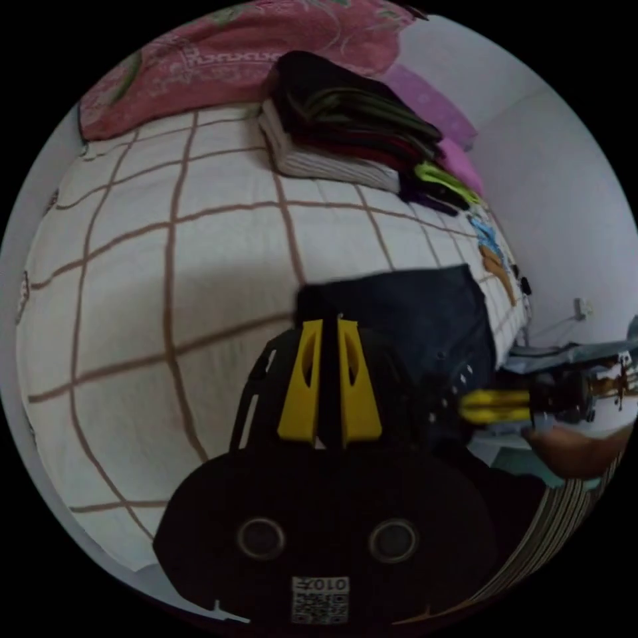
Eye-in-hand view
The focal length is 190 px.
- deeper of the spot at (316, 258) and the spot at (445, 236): the spot at (445, 236)
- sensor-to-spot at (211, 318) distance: 8.4 inches
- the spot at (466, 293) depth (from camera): 17.5 inches
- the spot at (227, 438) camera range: 7.5 inches
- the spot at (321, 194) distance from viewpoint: 12.9 inches
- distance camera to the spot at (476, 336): 17.3 inches
